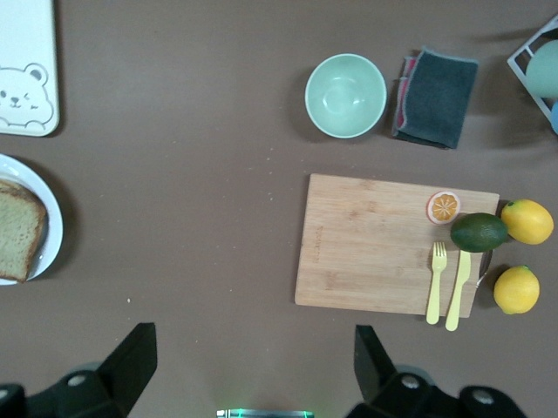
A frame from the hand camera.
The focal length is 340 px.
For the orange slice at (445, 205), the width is fifty-seven millimetres.
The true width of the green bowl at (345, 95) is one hundred eighteen millimetres.
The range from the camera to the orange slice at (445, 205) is five hundred seventy-one millimetres.
